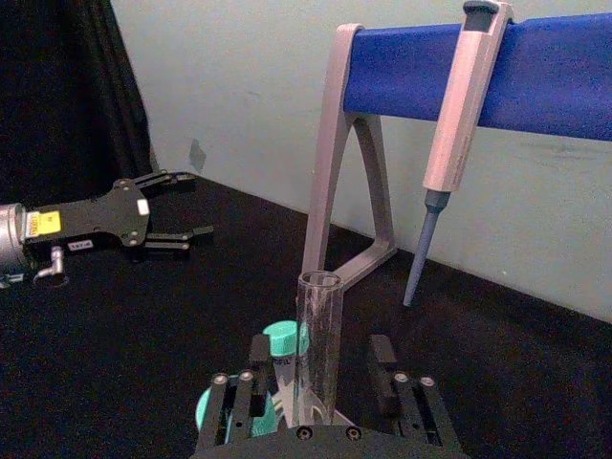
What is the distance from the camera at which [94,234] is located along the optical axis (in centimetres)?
31.8

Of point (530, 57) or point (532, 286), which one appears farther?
point (532, 286)

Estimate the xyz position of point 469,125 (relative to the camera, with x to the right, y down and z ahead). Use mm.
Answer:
(110, -69, 249)

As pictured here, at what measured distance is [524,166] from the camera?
371 mm

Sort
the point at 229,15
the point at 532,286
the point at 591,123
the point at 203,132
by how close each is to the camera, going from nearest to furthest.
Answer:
the point at 591,123, the point at 532,286, the point at 229,15, the point at 203,132

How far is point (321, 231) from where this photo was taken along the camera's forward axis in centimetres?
37.7

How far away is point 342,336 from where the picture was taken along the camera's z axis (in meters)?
0.37

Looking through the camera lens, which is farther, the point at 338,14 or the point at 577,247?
the point at 338,14

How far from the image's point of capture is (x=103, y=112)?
2.789ft

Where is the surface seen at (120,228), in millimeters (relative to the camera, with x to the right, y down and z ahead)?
(-159, -1, 324)

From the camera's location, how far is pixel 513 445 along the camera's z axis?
26.7cm

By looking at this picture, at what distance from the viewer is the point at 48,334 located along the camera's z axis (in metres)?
0.39

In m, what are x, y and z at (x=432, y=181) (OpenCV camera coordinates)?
(0.089, -0.034, 0.260)

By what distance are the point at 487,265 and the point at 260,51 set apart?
0.43m

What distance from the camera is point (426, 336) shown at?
1.200ft

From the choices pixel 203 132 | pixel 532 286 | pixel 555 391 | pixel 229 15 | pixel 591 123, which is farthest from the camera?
pixel 203 132

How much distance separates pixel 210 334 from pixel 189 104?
0.53m

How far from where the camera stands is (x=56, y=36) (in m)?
0.78

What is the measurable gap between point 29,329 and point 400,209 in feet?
1.49

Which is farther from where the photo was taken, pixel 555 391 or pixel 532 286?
pixel 532 286

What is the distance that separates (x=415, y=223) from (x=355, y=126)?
0.17 meters

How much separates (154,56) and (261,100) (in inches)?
12.72

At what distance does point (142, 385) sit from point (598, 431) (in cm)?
35.9
